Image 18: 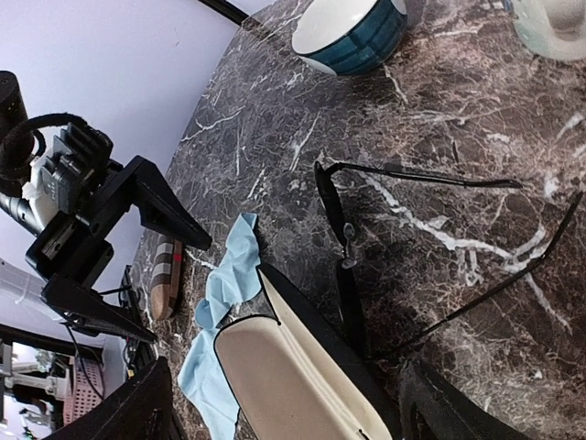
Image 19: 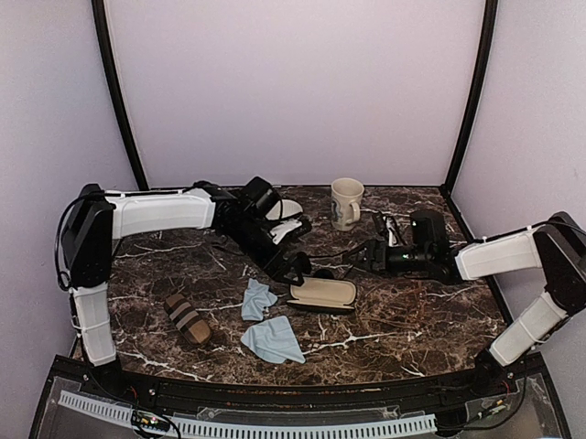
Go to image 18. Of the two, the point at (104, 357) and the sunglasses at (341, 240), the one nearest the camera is the sunglasses at (341, 240).
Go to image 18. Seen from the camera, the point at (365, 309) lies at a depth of 8 inches.
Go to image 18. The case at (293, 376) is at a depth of 9 inches.
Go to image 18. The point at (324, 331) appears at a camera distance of 7 inches.
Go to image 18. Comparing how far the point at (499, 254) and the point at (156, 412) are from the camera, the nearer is the point at (156, 412).
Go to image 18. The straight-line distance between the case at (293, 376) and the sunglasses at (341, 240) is 4 inches.
